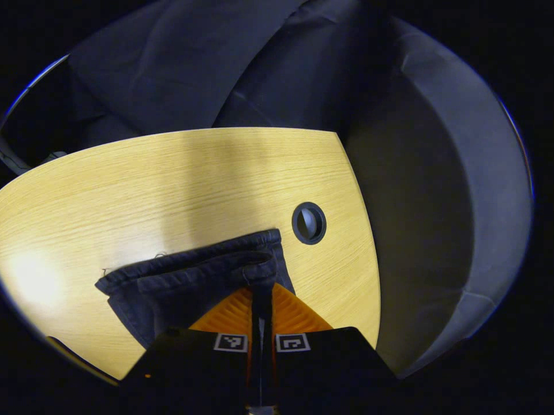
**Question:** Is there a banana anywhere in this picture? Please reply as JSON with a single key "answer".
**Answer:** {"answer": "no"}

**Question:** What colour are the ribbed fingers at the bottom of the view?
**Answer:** Orange

**Question:** For my depth test, please say which of the surface at column 235, row 102 and the surface at column 415, row 280 is the farther object. Answer in a sentence.
**Answer:** Comparing the surface at column 415, row 280 and the surface at column 235, row 102, the more distant object is the surface at column 235, row 102.

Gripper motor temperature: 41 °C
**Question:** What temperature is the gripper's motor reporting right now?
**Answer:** The gripper motor is reporting 41 °C.

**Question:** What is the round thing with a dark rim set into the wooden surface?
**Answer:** A cable hole

**Question:** Which is farther out, the table seen at column 157, row 184 or the surface at column 299, row 95? Answer in a sentence.
**Answer:** Measured from the camera, the farther of the table seen at column 157, row 184 and the surface at column 299, row 95 is the surface at column 299, row 95.

**Question:** Tell which is farther away: the surface at column 418, row 240 or the surface at column 183, row 97. Answer in a sentence.
**Answer:** When the surface at column 418, row 240 and the surface at column 183, row 97 are compared by camera distance, the farther is the surface at column 183, row 97.

